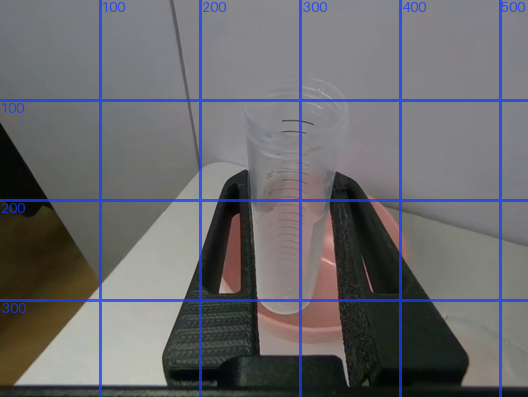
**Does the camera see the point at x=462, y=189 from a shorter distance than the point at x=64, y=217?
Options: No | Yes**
Yes

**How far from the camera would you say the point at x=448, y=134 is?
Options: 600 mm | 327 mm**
327 mm

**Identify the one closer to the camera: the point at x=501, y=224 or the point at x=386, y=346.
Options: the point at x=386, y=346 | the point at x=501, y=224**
the point at x=386, y=346

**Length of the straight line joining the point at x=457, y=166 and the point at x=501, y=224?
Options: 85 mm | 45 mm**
85 mm

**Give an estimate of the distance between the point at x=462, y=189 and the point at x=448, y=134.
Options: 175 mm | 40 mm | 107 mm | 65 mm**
65 mm

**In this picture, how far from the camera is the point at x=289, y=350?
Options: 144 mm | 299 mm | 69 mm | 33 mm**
299 mm

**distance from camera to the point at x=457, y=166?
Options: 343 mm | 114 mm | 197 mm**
343 mm

